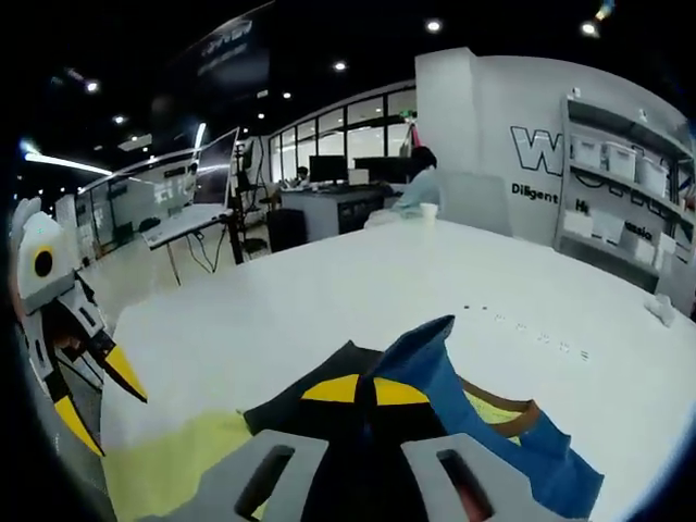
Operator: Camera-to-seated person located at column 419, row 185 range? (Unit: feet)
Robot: approximately 6.1 ft
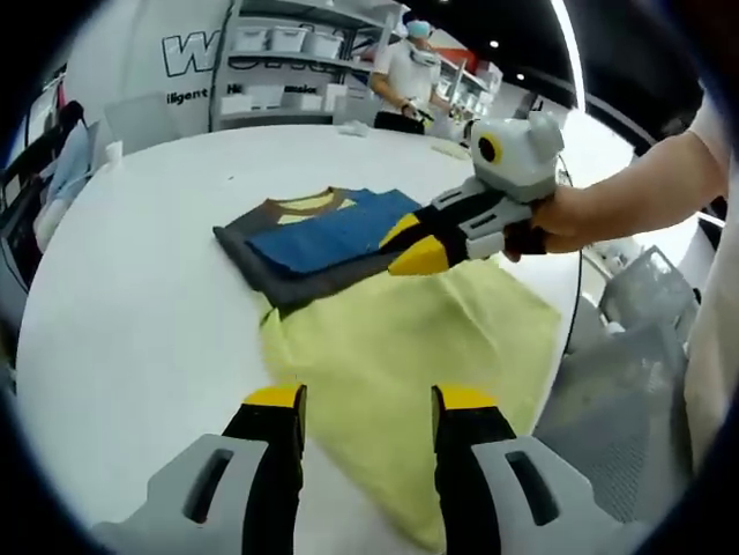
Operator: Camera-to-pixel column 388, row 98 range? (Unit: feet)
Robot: approximately 3.9 ft
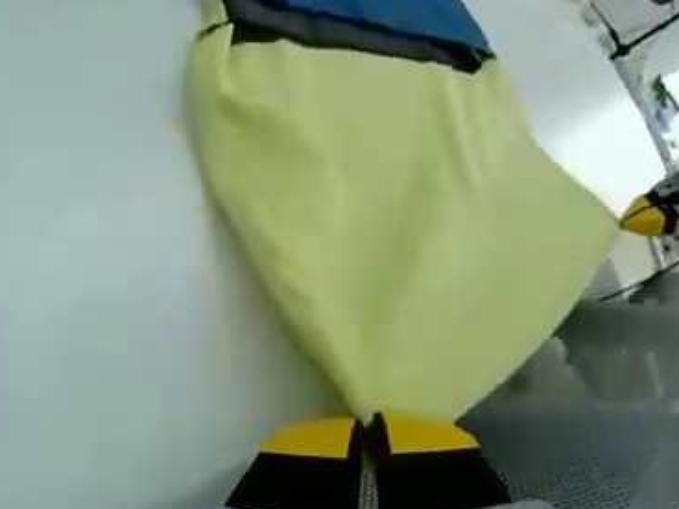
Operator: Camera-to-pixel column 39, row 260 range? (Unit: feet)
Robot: approximately 0.4 ft
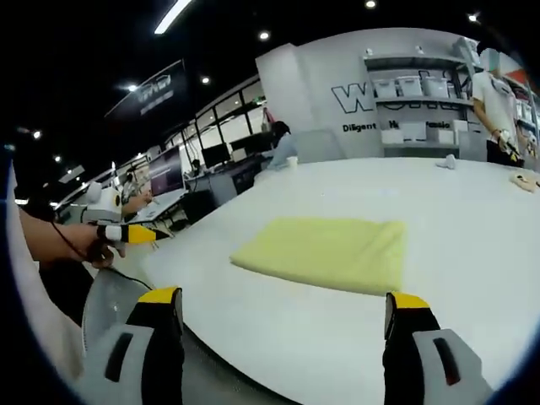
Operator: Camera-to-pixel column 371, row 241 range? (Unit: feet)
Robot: approximately 1.1 ft
